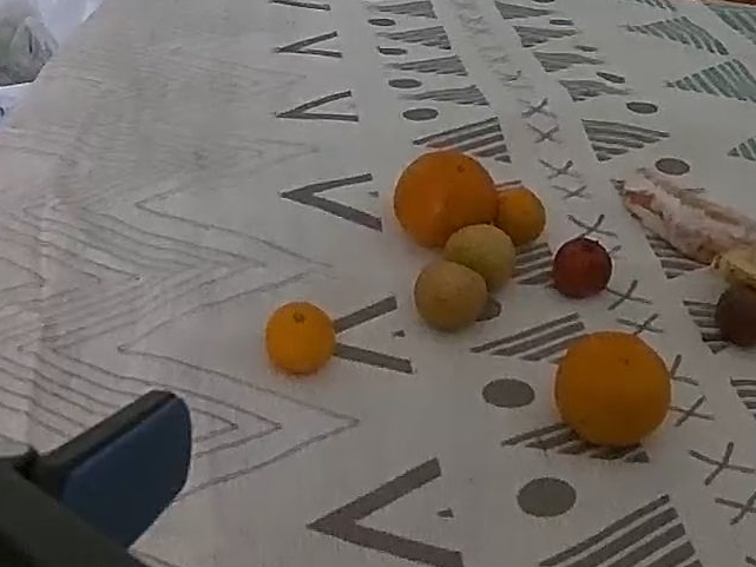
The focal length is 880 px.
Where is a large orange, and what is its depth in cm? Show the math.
Position in the image: (612, 389)
Edges: (569, 347), (655, 433)
Apparent size = √((655 - 569)² + (433 - 347)²) = 122 px
Physical size ≈ 4.1 cm
Distance from the camera = focal length · physical size / apparent size = 880 · 4.1 / 122 = 29.6 cm
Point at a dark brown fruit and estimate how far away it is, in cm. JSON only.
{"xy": [744, 315], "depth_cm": 33.5}
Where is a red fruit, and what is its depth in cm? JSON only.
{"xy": [583, 268], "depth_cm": 35.1}
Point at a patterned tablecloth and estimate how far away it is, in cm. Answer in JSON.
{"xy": [211, 230], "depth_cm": 35.7}
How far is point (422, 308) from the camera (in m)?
0.324
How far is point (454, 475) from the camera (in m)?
0.269
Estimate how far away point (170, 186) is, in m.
0.380
